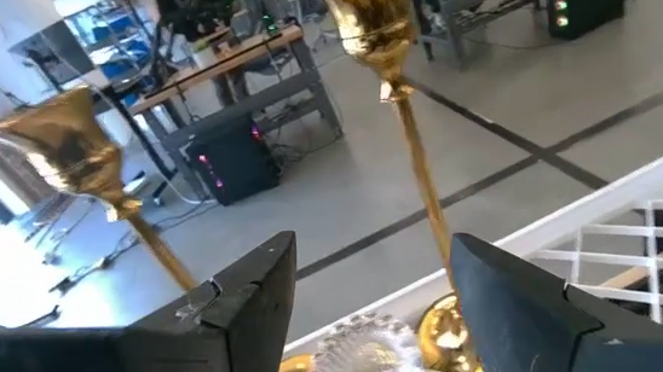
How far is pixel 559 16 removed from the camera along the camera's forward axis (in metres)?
2.844

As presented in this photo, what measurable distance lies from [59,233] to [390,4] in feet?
13.897

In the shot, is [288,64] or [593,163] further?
[288,64]

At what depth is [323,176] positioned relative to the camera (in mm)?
2664

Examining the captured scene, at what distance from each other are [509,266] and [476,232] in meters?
1.729

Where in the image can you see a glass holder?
[367, 361]

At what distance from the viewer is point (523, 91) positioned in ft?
8.333

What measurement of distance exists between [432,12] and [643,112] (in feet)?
6.332

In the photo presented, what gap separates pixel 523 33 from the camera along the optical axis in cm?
321.7

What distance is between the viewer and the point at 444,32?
3252 mm

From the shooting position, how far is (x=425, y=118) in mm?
2770

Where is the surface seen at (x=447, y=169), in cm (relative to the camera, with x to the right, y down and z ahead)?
(64.5, -9.1, 217.2)

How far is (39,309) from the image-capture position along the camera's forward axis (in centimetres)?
253.0

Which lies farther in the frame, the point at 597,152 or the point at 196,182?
the point at 196,182

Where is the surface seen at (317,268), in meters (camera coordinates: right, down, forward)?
(-0.067, 0.407, 1.925)

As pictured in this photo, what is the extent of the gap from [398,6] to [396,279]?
1.636m

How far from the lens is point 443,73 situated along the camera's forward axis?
3304mm

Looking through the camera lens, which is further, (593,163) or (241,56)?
(241,56)
